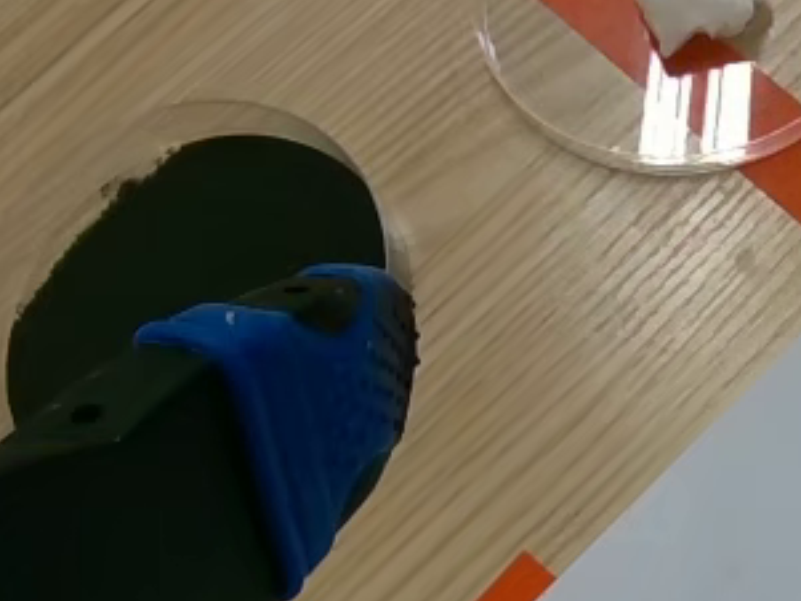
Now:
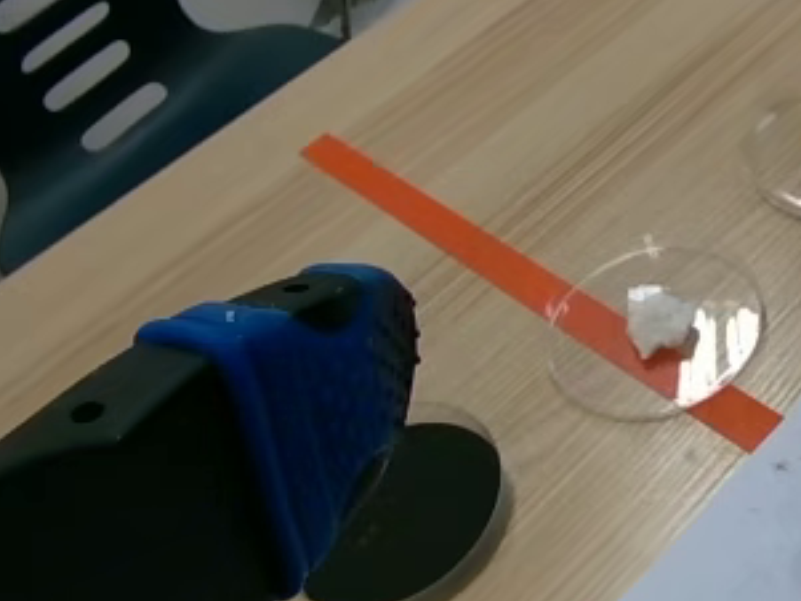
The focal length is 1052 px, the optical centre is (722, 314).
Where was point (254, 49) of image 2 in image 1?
out of view
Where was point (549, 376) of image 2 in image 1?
[486, 66]
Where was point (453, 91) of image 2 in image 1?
out of view
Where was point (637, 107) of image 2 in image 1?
out of view
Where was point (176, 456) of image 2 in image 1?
on the gripper
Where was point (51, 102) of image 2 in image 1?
out of view
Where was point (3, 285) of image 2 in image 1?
out of view
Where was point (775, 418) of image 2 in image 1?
out of view
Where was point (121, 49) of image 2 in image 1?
out of view
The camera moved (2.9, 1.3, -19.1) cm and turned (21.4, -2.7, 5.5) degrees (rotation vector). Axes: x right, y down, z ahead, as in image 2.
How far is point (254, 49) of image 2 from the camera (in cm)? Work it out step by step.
Match in image 1: out of view, so can't triangulate
Depth by eye ~ 117.0 cm
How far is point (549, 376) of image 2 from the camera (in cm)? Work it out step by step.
Match in image 1: (486, 66)
Lens distortion: small
Corrected for the turn = (486, 66) rotated by (-21.4, 2.7, -5.5) degrees = (537, 485)
Disparity in y = 485 - 376 = 109 px
Pixels from centre = 485 - 314 = 171 px
Depth = (focal length * move down - pixels from centre * move ahead) / disparity = (1052 * 1.3 - 171 * (-19.1)) / 109 = (1367.6 - (-3266.1)) / 109 = 4633.7 / 109 = 42.5 cm
